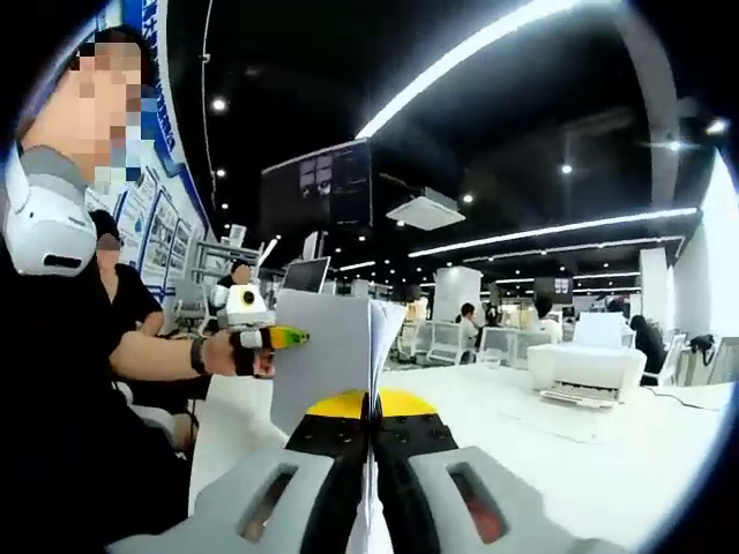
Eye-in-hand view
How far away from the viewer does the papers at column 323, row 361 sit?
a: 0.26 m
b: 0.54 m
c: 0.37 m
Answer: a
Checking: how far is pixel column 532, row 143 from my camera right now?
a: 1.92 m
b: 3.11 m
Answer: a
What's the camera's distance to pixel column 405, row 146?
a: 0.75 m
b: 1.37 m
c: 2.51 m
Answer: c
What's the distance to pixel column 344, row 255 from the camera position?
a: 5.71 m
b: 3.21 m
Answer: a
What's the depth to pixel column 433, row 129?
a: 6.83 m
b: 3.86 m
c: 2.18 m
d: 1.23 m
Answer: c
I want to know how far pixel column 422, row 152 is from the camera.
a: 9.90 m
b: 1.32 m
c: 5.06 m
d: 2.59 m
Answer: d
